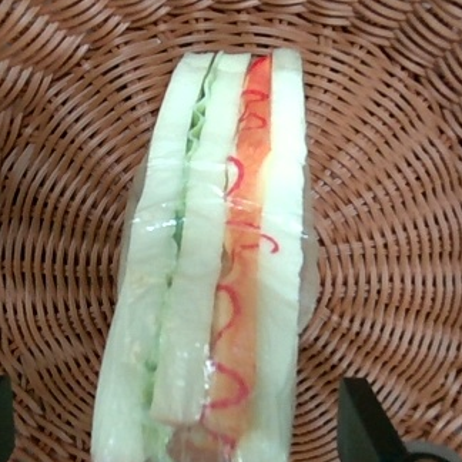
<question>Locate a sandwich and estimate the distance from the camera (millimetres).</question>
<answer>(204, 303), 143 mm</answer>
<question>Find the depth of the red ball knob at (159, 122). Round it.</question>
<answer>not in this picture</answer>
